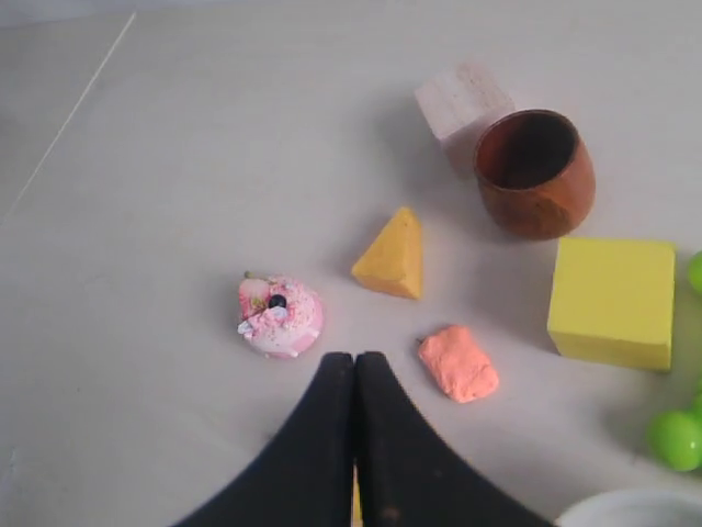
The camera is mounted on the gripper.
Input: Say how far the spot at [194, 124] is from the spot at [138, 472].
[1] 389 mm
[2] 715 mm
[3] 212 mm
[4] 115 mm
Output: 1
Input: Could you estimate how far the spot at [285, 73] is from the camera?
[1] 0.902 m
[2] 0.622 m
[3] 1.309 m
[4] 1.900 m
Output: 2
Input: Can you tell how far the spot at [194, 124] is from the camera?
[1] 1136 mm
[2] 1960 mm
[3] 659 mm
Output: 3
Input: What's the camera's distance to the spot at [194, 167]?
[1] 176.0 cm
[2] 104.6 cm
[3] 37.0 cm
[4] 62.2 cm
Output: 4
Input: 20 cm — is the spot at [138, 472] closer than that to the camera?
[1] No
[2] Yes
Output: 1
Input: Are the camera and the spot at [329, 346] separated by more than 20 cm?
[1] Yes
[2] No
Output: 1
